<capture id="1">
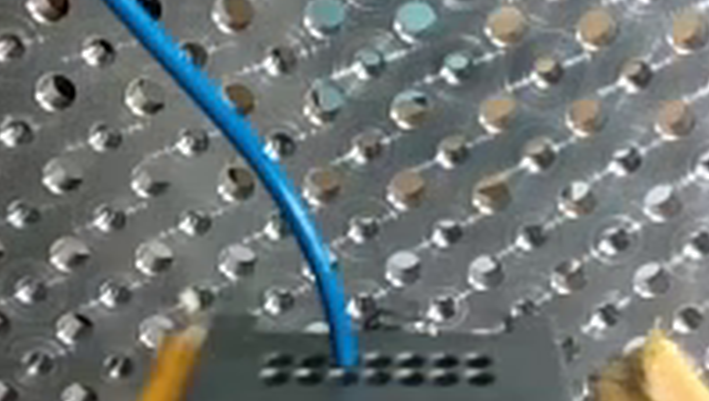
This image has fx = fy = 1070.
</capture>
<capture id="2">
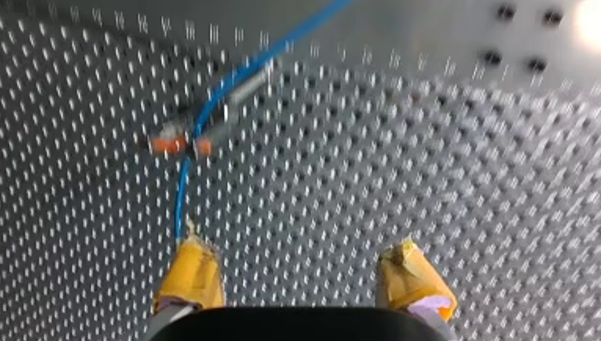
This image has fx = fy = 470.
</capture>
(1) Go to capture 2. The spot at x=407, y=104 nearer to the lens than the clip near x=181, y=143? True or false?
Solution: false
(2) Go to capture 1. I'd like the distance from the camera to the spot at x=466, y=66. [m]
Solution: 0.242 m
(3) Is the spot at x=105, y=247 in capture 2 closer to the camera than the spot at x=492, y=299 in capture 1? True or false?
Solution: false
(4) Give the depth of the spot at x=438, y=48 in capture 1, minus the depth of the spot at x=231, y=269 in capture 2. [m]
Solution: -0.219 m
